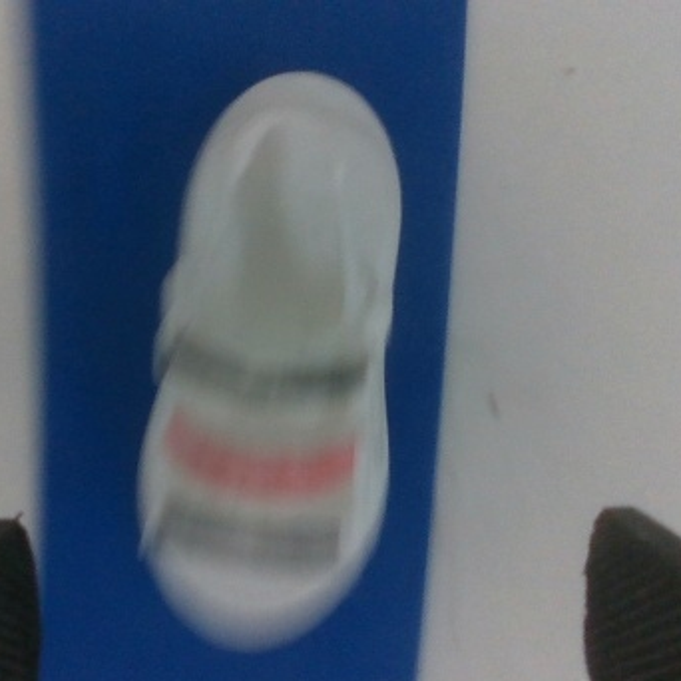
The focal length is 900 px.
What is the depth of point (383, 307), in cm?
21.5
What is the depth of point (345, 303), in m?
0.21
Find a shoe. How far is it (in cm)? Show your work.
Location: (222, 506)
Edges: (255, 650), (282, 75)
Apparent size = sqrt((282 - 255)^2 + (650 - 75)^2) = 576 px
Actual size ≈ 13.9 cm
Depth = focal length * actual size / apparent size = 900 * 13.9 / 576 = 21.7 cm
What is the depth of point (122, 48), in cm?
21.1
